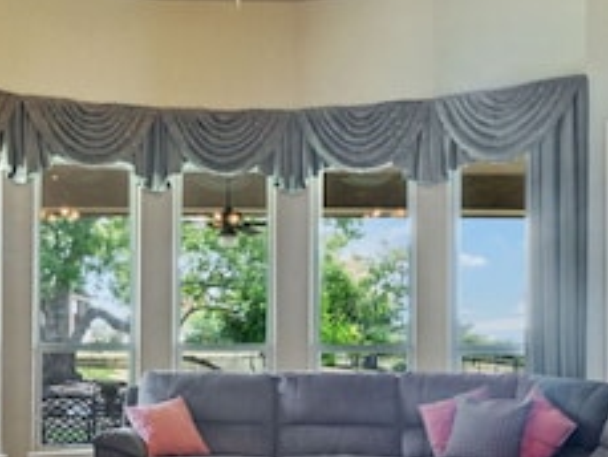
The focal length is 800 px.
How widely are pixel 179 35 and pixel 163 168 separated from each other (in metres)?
0.92

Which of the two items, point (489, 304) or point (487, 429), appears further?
point (489, 304)

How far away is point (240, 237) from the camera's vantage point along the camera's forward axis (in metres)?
5.55

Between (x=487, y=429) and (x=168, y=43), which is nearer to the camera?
(x=487, y=429)

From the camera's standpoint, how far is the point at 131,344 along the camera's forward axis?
529 cm

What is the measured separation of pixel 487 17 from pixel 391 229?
1.43 metres

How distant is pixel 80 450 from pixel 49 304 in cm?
100

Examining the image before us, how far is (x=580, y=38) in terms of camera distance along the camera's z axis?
16.1 feet

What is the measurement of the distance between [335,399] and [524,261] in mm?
1568

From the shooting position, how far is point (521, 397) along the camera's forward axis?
4500 millimetres

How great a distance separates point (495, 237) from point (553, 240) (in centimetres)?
62

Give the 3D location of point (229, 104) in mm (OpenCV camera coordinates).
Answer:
(-521, -805, 5464)

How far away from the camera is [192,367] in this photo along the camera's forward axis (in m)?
5.38

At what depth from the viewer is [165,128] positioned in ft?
17.2

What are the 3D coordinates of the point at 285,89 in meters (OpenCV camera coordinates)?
(-0.15, -0.91, 5.52)

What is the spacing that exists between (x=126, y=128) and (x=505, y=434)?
296 centimetres

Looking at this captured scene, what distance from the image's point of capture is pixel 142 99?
534 centimetres

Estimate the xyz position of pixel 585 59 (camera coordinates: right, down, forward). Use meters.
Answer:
(1.57, -0.92, 4.87)

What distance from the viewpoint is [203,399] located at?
4581mm

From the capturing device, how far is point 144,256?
537cm

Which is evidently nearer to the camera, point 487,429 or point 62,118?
point 487,429
